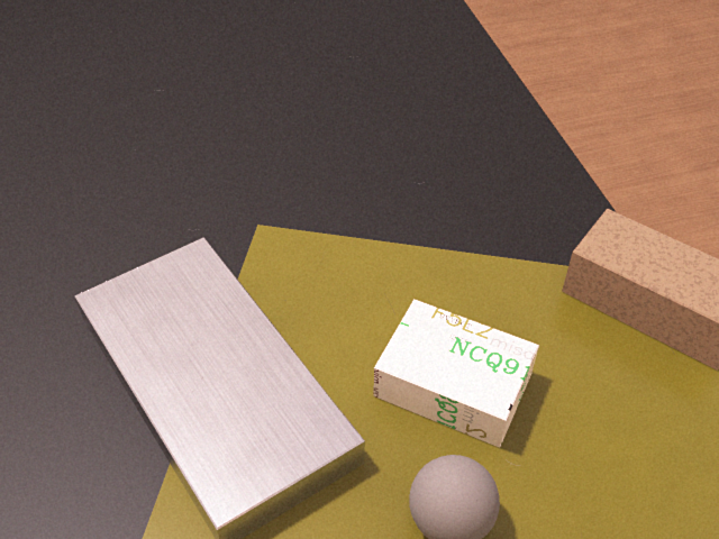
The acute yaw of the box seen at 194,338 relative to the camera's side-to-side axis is 56 degrees.
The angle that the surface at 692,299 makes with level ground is 0 degrees.
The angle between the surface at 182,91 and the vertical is 90 degrees.
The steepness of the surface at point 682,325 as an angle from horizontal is 90 degrees.
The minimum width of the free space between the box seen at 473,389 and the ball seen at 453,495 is 28 mm.
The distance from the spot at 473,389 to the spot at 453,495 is 70 mm.
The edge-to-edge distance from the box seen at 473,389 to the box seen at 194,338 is 28 mm.
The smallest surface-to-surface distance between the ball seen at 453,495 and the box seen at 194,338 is 32 mm.
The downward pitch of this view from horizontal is 48 degrees.
